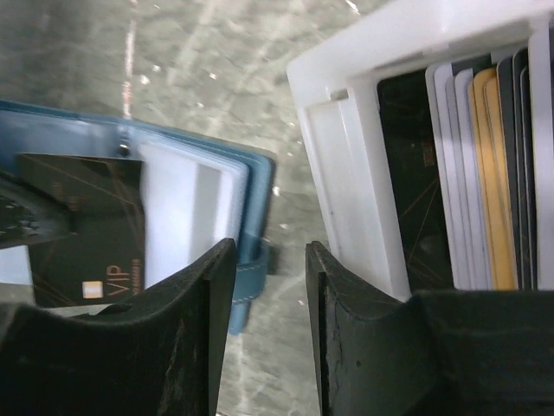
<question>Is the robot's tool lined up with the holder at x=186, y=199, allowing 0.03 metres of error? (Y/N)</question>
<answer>N</answer>
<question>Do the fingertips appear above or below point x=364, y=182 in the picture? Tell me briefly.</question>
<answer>The fingertips appear below point x=364, y=182 in the picture.</answer>
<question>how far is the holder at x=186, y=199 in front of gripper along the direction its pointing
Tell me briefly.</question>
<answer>To be level with the holder at x=186, y=199, the gripper must still advance 2.3 centimetres.</answer>
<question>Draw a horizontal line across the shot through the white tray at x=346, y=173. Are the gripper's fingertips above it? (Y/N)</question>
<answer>N.</answer>
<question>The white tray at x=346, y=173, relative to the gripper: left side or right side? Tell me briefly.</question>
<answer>In this image, the white tray at x=346, y=173 sits on the gripper's right.</answer>
